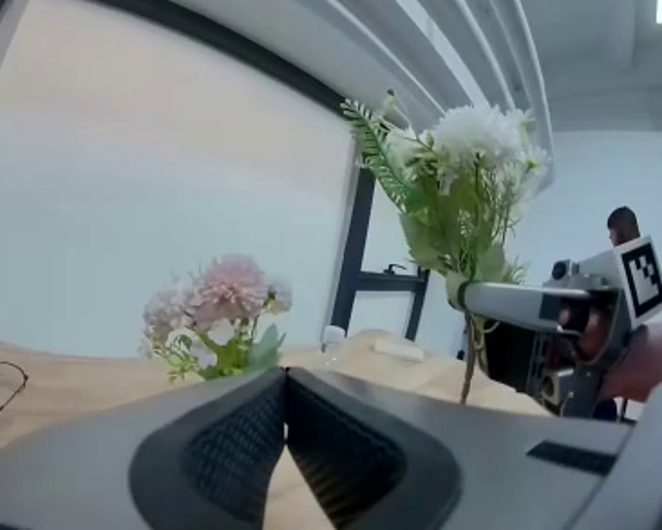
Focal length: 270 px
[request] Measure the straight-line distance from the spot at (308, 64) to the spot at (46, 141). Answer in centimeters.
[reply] 99.1
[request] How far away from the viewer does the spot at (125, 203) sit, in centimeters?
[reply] 68.1
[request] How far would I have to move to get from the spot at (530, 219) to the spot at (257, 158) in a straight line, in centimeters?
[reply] 263.8
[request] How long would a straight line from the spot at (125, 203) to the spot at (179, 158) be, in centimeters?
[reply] 23.7
